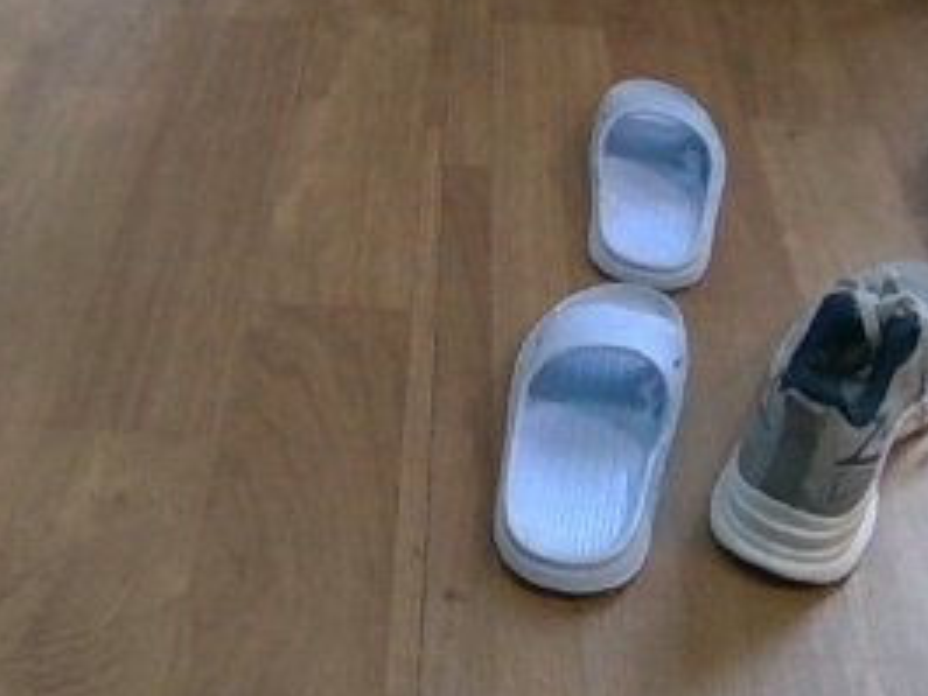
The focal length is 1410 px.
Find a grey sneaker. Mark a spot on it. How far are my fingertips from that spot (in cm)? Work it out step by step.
Where the fingertips would meet: at (495, 464), depth ≈ 10.2 cm
Grey sneaker: at (859, 379), depth ≈ 74.7 cm
Forward = object depth - fingertip depth = 74.7 - 10.2 = 64.5 cm
Right of the fingertips ≈ 25.1 cm
Down from the fingertips ≈ 9.1 cm
Total distance = √(forward² + right² + down²) = √(64.5² + 25.1² + 9.1²) = 69.8 cm
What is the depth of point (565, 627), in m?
0.725
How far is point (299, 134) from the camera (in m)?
1.118
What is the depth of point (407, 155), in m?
1.093
